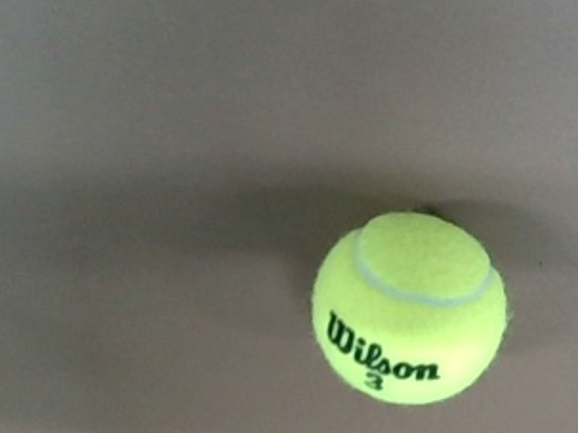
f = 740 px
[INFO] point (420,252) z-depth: 23.9cm.
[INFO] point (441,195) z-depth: 27.7cm.
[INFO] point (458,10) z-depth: 24.6cm.
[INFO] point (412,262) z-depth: 23.8cm.
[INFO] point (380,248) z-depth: 24.3cm.
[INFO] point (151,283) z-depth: 32.0cm.
